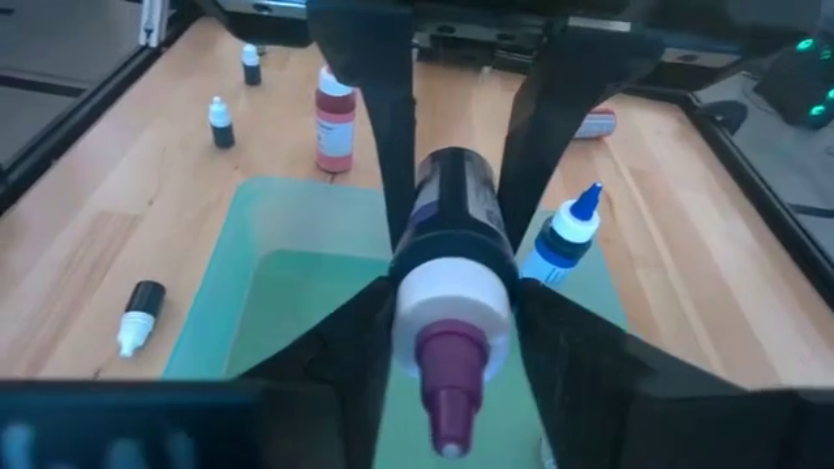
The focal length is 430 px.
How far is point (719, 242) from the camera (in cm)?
43.8
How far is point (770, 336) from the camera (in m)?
0.364
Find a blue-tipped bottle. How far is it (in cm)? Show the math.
Location: (568, 228)
Endpoints: (544, 221), (590, 245)
Size in the image = sqrt((590 - 544)^2 + (245 - 221)^2) = 52 px
Actual size: about 3.3 cm
Distance from the camera = focal length * actual size / size in the image = 430 * 3.3 / 52 = 27.3 cm
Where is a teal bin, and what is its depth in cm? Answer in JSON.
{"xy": [302, 252], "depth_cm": 33.8}
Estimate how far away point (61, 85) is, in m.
1.672
